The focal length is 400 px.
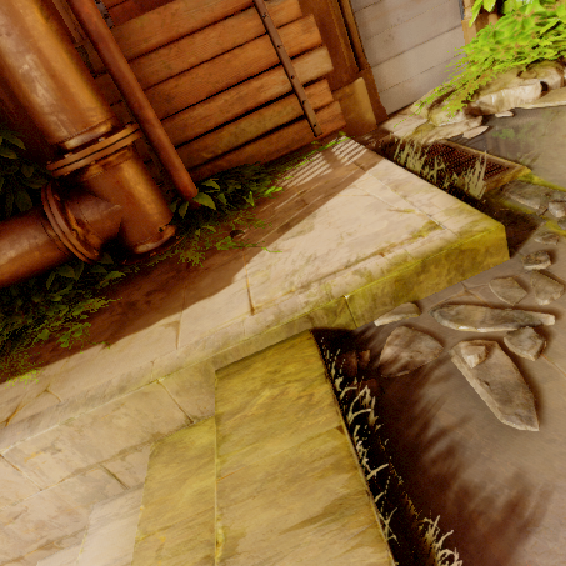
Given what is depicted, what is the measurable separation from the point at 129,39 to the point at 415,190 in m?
2.75

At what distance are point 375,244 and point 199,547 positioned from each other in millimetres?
1496

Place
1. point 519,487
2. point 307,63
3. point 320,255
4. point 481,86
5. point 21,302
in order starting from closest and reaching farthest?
point 519,487 < point 320,255 < point 21,302 < point 481,86 < point 307,63

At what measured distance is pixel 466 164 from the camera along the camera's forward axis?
2.72 m

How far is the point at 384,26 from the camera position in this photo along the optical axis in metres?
3.96

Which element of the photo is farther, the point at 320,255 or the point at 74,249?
the point at 74,249

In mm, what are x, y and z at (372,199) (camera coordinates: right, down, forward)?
(576, -538, 2492)

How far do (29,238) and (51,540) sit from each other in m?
2.00

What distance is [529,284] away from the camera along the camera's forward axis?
5.55 ft

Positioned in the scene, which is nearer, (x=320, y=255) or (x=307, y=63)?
(x=320, y=255)

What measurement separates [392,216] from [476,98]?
1933mm

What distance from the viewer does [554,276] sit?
167 centimetres

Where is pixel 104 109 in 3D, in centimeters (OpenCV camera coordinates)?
(-130, -128, 287)

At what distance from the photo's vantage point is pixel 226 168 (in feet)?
13.0

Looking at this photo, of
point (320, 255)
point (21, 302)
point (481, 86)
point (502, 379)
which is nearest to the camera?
point (502, 379)

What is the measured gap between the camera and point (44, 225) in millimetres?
3049

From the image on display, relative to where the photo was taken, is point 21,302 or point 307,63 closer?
point 21,302

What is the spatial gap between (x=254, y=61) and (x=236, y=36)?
0.25 metres

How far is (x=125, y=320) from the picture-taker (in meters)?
2.51

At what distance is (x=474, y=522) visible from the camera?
3.69ft

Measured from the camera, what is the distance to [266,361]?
5.91 feet

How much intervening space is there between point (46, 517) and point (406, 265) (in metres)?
2.24

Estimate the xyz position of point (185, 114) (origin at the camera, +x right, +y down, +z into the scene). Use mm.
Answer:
(-904, -1583, 3647)
